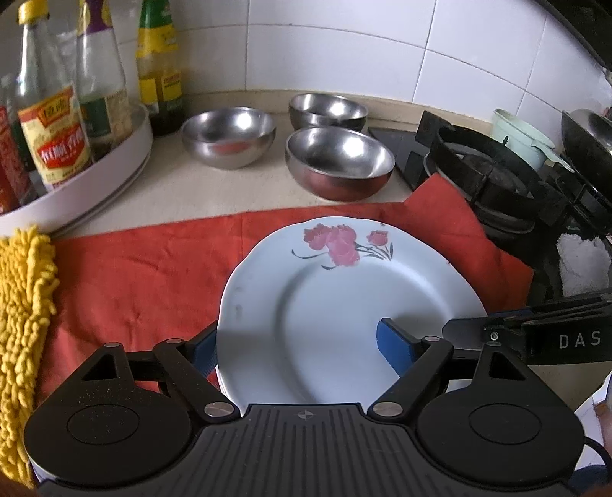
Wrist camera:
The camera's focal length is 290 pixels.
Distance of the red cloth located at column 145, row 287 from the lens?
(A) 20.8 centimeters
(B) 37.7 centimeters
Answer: (A) 20.8 centimeters
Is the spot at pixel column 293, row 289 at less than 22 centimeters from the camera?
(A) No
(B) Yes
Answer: (B) Yes
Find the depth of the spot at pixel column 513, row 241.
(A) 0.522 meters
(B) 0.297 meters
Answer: (B) 0.297 meters
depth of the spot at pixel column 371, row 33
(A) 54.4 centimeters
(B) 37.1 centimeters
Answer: (B) 37.1 centimeters
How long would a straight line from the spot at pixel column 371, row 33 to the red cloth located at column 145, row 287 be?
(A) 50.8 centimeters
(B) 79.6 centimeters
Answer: (A) 50.8 centimeters
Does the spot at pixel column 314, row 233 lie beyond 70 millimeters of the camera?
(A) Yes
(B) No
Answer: (A) Yes
